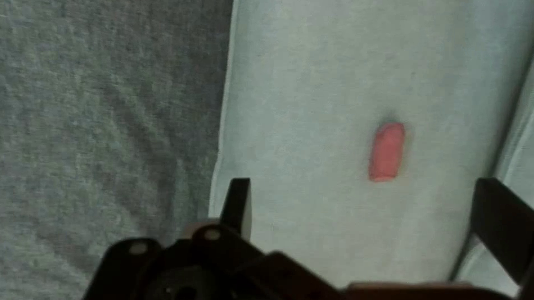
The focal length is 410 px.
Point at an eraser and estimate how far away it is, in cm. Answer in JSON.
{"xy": [387, 151], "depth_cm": 35.8}
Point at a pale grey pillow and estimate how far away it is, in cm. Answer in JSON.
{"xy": [305, 67], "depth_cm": 33.2}
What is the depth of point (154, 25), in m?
0.469
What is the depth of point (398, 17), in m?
0.322
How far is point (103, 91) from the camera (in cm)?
52.3
